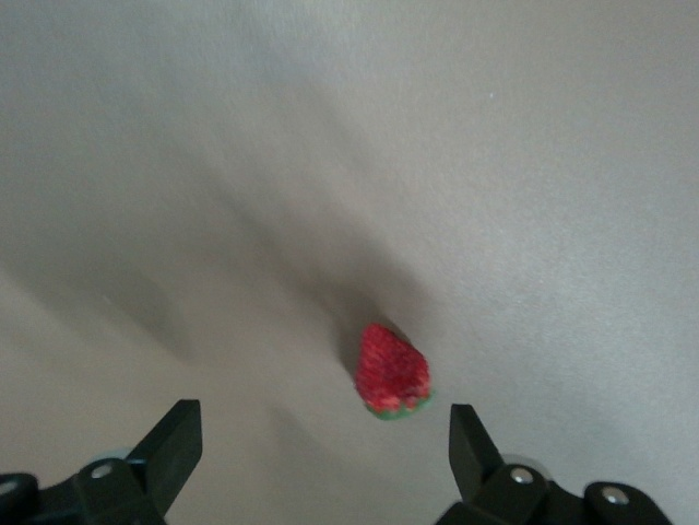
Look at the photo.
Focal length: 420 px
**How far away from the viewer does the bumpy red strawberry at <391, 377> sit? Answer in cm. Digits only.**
16.7

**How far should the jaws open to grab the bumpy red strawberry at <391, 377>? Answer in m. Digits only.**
0.029

